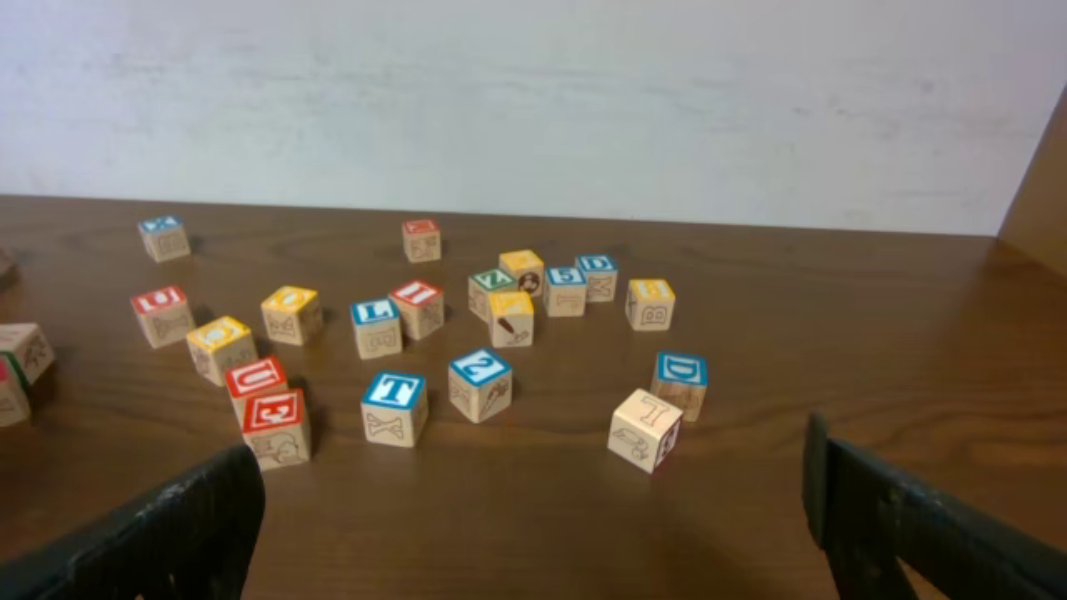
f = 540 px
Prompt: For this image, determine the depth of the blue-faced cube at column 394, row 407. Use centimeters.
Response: 30.3 centimeters

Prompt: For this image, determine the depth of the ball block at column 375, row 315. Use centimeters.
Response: 37.9 centimeters

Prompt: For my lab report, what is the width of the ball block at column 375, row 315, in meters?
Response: 0.029 meters

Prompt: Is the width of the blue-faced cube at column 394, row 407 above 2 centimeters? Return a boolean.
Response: True

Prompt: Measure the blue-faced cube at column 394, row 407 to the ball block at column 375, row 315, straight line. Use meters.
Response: 0.095 meters

